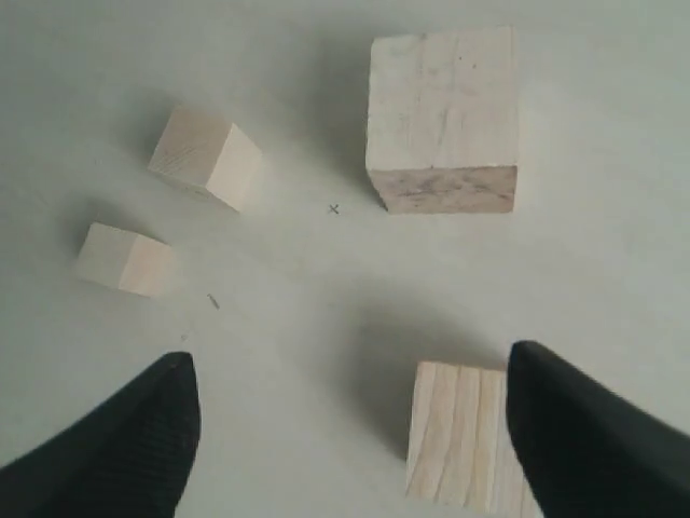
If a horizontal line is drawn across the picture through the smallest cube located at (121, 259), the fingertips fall below it.
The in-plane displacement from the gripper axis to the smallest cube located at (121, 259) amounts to 0.145 metres left and 0.062 metres down.
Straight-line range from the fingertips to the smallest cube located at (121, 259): 0.275 metres.
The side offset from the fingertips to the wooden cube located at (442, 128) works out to 0.051 metres right.
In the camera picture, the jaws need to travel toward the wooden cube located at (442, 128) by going up.
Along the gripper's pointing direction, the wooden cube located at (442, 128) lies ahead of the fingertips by 0.172 metres.
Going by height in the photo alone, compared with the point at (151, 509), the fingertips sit higher.
